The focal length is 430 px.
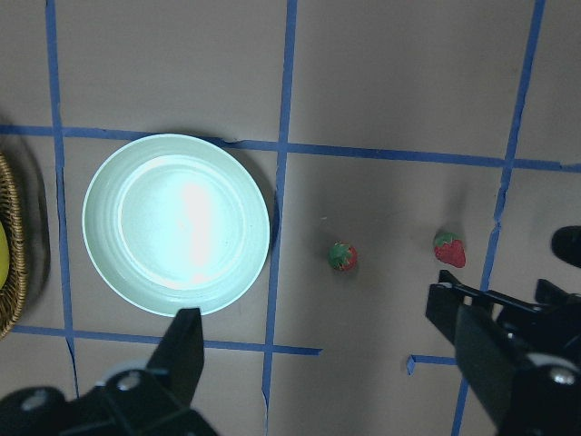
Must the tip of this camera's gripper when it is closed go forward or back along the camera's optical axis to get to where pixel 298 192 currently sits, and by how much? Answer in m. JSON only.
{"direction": "forward", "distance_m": 0.296}

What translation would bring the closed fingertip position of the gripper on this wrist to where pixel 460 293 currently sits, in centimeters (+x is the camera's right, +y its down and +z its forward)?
(11.1, 2.0, 16.1)

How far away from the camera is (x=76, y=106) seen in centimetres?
43.8

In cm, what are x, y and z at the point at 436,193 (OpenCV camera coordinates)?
(14.8, -2.5, 45.3)

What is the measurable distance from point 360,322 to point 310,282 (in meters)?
0.077

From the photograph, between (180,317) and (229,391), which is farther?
(229,391)

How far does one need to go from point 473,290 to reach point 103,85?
0.400 metres

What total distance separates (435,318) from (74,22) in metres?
0.434

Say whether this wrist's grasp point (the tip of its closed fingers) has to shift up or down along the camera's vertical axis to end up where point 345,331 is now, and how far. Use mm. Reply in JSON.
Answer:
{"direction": "down", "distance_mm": 96}

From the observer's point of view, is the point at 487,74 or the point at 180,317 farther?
the point at 487,74

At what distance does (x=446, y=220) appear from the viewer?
46.0 cm

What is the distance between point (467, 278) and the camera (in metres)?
0.474

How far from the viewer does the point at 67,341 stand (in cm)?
50.4

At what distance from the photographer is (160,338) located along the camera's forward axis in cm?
49.9

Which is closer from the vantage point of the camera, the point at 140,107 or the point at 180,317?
the point at 180,317

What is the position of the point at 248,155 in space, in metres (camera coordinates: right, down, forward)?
(-0.052, -0.064, 0.447)

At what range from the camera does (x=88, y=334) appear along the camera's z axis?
1.644 feet

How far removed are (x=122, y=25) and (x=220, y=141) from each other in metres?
0.146

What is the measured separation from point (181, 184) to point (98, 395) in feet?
1.206

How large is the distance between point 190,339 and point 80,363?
0.469m

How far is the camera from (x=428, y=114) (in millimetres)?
434

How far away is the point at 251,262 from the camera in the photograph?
45.8 centimetres

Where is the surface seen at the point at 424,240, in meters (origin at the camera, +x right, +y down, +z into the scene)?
(0.139, 0.026, 0.466)

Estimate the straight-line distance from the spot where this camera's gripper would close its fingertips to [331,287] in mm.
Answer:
325

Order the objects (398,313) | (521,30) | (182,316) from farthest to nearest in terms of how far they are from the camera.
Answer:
(398,313), (521,30), (182,316)

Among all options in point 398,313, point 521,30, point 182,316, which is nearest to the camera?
point 182,316

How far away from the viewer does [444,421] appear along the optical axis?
52.2cm
